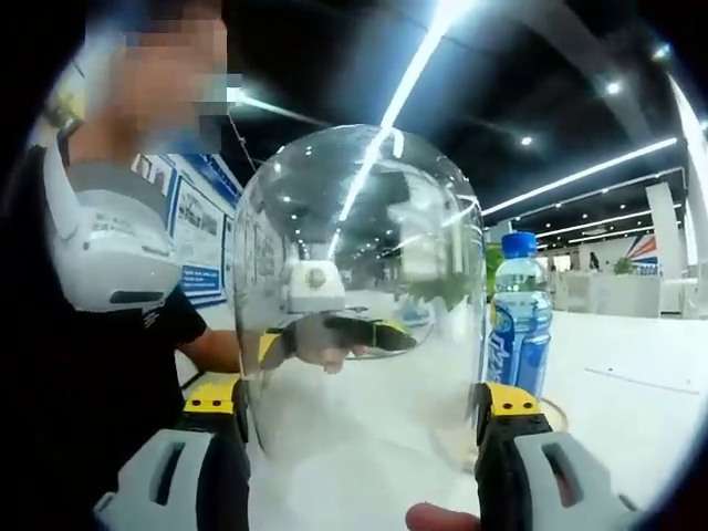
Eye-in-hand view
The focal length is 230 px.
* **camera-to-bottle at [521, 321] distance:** 17.3cm.
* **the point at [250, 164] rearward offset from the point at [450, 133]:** 71.7cm.
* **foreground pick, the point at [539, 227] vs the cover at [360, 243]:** The cover at [360, 243].
